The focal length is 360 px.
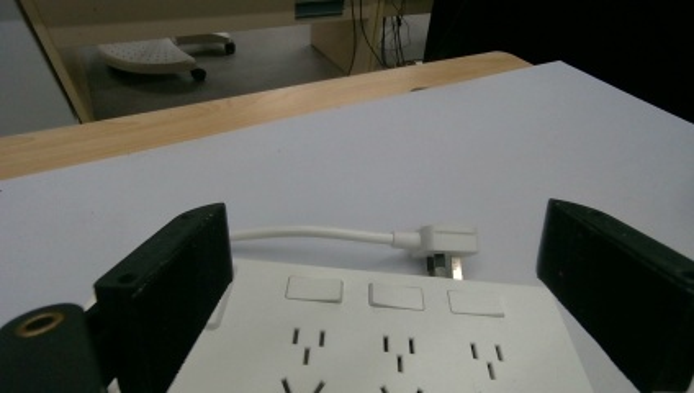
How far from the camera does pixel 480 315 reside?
0.188m

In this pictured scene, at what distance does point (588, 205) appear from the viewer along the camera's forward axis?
302 millimetres

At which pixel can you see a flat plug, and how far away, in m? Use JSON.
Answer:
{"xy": [439, 243], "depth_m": 0.212}

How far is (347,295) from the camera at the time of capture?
189mm

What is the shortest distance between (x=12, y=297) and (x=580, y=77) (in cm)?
64.5

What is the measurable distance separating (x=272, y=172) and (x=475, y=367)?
7.95 inches

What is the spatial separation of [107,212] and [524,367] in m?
0.274

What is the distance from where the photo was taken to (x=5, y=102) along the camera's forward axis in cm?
103.4

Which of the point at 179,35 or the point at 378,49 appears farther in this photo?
the point at 378,49

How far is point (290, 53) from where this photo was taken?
197.4cm

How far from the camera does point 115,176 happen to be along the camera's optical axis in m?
0.272

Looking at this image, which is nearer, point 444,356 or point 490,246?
point 444,356

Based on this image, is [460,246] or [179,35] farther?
[179,35]

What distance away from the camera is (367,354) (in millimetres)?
168

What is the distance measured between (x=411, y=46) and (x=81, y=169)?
1794mm

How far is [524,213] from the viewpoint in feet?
0.940

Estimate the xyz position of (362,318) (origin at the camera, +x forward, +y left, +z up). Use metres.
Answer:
(0.181, -0.008, -0.062)

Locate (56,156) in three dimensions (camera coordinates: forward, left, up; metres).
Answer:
(0.309, 0.256, 0.036)
